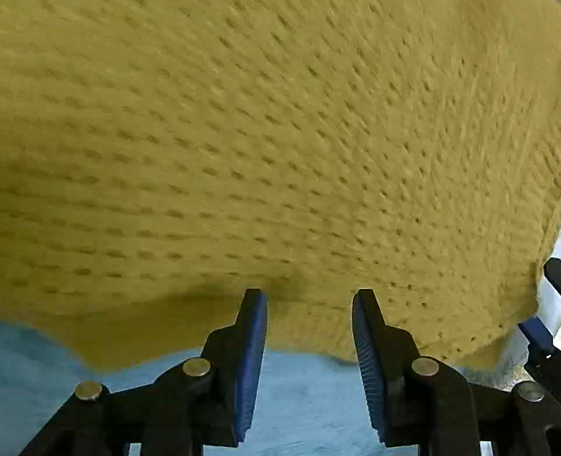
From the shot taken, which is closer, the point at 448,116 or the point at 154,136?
the point at 154,136

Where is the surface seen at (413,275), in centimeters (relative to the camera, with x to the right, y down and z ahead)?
(6.1, 2.2, 15.5)

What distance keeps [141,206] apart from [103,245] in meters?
0.018

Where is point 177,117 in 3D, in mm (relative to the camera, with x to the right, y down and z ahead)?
(-32, -34, 104)

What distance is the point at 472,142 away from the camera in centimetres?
15.1

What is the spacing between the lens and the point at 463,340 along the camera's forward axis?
0.182 metres

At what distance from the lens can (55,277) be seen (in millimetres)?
98

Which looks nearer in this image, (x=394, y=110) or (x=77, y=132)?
(x=77, y=132)

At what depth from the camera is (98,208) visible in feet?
0.328

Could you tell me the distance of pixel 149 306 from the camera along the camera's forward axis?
0.373ft

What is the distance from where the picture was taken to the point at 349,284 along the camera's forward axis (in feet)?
0.469

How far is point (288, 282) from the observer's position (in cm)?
13.3

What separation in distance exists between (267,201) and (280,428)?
0.399ft

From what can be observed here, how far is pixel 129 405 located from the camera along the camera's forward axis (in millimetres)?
71

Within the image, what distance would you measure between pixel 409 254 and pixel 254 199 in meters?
0.076

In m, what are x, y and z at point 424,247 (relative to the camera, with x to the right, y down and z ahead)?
(0.065, 0.009, 0.154)

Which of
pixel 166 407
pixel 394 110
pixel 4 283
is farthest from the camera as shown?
pixel 394 110

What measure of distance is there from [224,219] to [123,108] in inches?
1.91

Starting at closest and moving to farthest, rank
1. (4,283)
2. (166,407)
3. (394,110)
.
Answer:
(166,407)
(4,283)
(394,110)

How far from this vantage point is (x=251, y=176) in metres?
0.118

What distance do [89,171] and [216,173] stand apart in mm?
41

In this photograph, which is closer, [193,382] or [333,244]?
[193,382]

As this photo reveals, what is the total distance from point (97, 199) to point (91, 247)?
15mm
